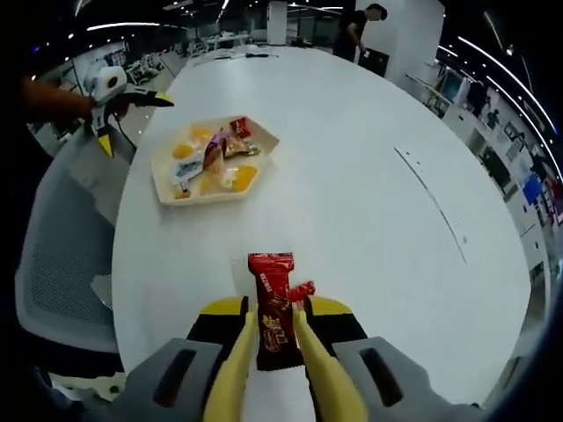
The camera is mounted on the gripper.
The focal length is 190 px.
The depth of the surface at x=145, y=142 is 0.34 m.
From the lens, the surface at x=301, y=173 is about 0.29 m away.
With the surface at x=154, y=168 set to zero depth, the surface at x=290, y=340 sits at -0.15 m.
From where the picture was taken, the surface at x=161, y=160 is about 0.27 m away.
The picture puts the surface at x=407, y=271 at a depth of 0.20 m.
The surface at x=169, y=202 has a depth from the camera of 0.22 m.
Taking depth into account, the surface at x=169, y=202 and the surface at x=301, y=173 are 0.20 m apart.
